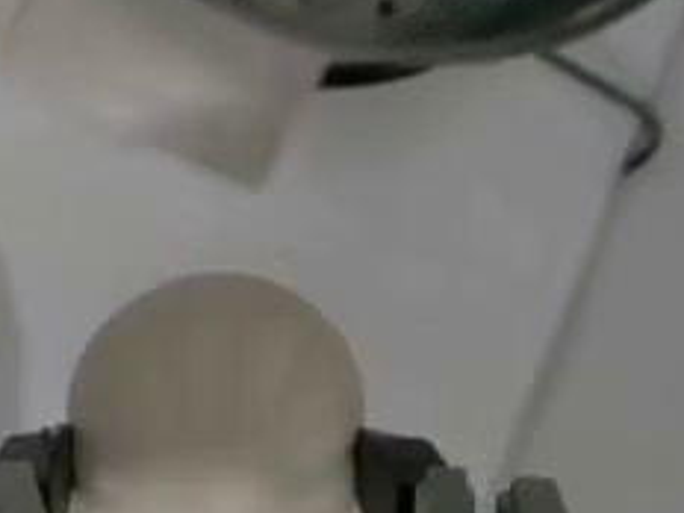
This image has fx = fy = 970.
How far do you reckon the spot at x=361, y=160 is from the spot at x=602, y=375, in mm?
211
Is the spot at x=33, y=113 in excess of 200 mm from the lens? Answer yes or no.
yes
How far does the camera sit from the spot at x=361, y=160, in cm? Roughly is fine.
53
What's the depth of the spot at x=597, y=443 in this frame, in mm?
620
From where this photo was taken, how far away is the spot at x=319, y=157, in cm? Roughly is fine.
52
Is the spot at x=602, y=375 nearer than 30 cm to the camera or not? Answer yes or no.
no
